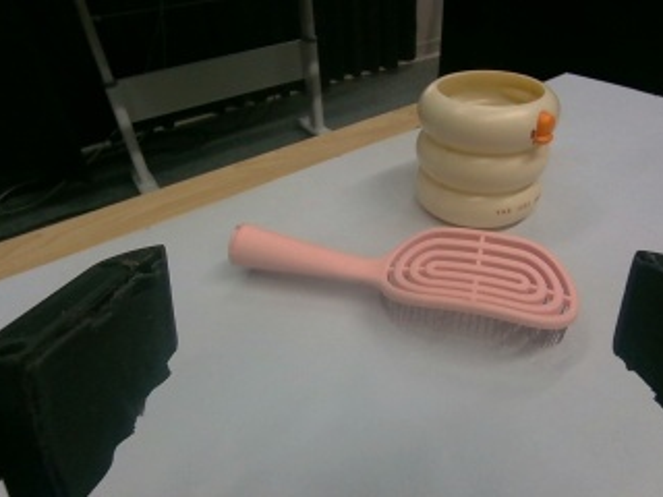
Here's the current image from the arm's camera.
The depth of the hairbrush @ (431, 276) is 27.2 centimetres.
The camera is separated from the spot at pixel (206, 114) by 217.0 centimetres.
The spot at pixel (233, 63) has a depth from the camera of 167.8 centimetres.
Measured from the camera, the spot at pixel (52, 96) is 143.6 centimetres away.
The camera depth at the spot at pixel (606, 181) is 39.9 centimetres.
